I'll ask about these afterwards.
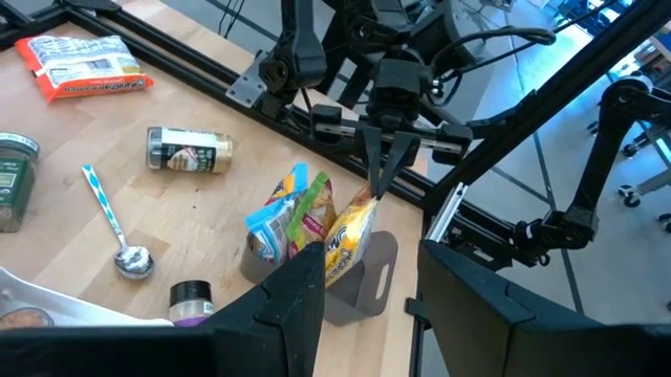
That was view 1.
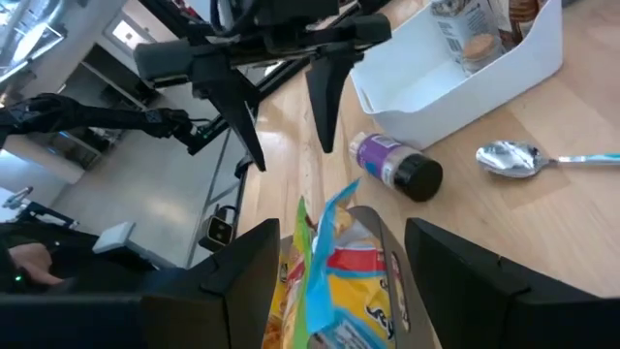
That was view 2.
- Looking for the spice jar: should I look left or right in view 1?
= left
